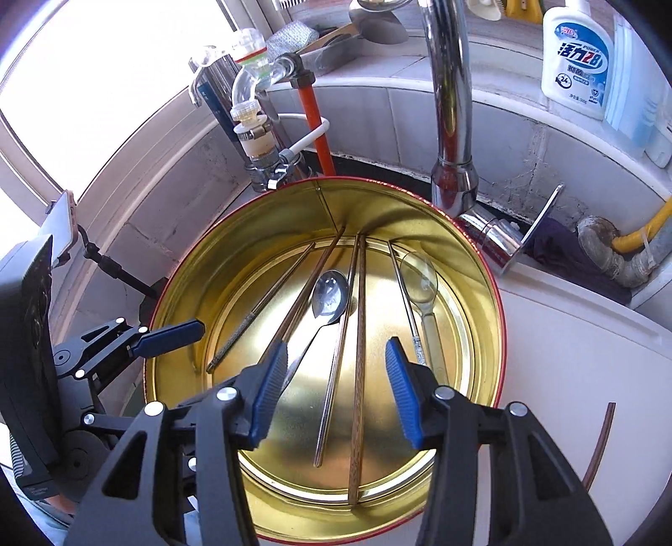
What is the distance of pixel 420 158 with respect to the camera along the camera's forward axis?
0.34m

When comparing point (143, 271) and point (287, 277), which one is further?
point (143, 271)

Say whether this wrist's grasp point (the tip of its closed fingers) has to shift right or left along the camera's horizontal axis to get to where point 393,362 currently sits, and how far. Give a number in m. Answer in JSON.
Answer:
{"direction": "right", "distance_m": 0.023}

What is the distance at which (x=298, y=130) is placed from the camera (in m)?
0.36

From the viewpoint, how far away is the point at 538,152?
0.20 meters

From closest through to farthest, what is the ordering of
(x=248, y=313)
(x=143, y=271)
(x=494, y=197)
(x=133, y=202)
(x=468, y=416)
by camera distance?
(x=468, y=416) < (x=248, y=313) < (x=494, y=197) < (x=133, y=202) < (x=143, y=271)

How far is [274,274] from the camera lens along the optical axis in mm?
280

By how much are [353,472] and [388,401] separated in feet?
0.22

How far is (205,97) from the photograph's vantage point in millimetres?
276

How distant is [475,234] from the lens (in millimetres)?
206

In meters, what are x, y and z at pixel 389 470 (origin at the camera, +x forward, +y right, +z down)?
(0.155, 0.039, 0.147)

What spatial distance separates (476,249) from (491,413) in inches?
3.94

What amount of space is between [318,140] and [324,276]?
0.18 metres

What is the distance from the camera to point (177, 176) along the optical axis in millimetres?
369

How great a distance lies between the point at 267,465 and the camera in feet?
0.58

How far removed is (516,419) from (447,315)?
0.15m

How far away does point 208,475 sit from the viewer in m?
0.04

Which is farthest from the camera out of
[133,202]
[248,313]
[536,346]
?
[133,202]

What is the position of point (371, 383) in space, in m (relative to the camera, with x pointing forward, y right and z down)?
(0.196, 0.026, 0.085)

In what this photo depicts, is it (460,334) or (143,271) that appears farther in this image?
(143,271)

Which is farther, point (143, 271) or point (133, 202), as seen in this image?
point (143, 271)

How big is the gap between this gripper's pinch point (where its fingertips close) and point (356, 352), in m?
0.09

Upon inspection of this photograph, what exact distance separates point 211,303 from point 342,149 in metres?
0.35

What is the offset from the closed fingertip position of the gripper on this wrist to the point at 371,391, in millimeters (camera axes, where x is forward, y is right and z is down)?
(64, 25, 54)

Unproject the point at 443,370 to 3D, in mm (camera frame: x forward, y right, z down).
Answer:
(184, 83, 72)

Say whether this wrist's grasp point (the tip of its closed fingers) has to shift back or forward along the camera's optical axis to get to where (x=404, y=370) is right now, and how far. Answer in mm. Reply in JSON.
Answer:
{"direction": "back", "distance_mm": 35}

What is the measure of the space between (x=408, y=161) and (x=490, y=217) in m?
0.20
